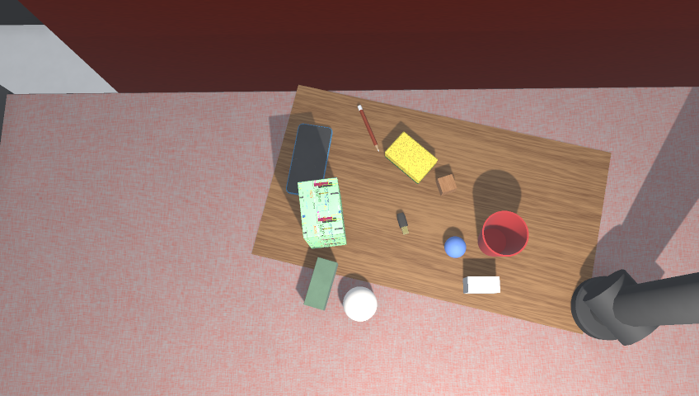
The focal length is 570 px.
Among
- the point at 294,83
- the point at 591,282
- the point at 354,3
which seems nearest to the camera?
the point at 591,282

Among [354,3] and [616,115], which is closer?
[616,115]

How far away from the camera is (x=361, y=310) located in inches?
42.65

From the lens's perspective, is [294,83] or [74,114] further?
[294,83]

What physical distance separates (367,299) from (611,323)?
1.431 ft

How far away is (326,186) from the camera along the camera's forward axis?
1.032 m

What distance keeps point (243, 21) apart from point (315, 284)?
71.9 centimetres

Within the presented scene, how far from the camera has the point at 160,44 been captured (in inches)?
61.14

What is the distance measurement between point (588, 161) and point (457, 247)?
34.2 centimetres

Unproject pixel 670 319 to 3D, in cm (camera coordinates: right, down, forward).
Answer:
(47.5, 18.0, 84.9)

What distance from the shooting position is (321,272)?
3.649ft

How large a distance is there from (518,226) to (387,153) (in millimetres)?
297

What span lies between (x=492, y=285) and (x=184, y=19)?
0.974 meters

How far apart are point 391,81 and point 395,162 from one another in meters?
0.673

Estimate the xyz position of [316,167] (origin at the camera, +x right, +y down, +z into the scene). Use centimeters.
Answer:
(-6.8, -6.3, 120.1)

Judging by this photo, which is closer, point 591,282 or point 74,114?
point 591,282

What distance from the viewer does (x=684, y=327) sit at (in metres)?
1.121

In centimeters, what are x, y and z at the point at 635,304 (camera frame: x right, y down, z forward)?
(45.9, 17.2, 92.3)

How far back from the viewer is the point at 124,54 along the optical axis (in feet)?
5.300

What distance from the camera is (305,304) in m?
1.101

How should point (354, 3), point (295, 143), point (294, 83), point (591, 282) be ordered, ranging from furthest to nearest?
1. point (294, 83)
2. point (354, 3)
3. point (295, 143)
4. point (591, 282)

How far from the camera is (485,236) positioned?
1165mm

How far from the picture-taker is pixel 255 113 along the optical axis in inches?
48.81
